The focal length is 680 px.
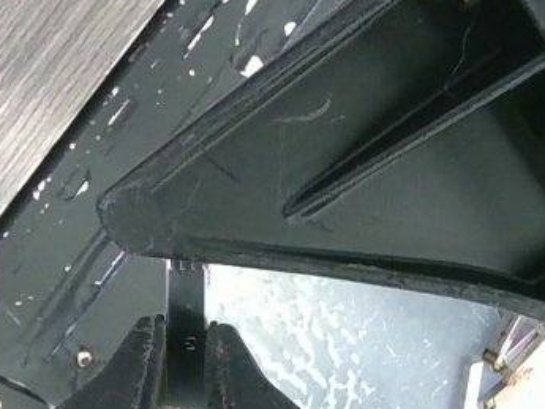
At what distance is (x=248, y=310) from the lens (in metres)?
0.406

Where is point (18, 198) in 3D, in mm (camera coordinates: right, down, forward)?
(-121, -3, 312)

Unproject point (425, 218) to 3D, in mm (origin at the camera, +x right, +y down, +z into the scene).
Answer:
(25, 3, 120)

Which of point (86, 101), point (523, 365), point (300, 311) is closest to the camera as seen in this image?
point (86, 101)

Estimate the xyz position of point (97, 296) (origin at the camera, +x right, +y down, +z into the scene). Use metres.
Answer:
(-0.091, 0.047, 0.345)

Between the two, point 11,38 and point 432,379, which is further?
point 432,379

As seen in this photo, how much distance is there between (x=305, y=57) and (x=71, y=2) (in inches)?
8.68

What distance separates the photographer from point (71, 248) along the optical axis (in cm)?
33.1

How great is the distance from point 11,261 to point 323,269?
232 mm

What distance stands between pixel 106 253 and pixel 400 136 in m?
0.255

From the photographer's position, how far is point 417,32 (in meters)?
0.109

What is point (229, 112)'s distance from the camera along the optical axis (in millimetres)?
118

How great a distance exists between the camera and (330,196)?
120 millimetres

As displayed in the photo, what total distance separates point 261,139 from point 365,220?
23mm

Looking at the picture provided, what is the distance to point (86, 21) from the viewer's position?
304 millimetres

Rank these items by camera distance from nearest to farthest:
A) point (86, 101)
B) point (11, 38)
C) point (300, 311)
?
point (11, 38), point (86, 101), point (300, 311)

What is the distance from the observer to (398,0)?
0.346 ft

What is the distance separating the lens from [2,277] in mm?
313

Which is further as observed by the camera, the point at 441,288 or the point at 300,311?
the point at 300,311

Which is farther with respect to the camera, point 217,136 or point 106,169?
point 106,169

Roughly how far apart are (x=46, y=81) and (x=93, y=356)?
0.478ft

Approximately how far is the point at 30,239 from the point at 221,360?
0.236 m

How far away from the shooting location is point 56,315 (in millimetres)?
335
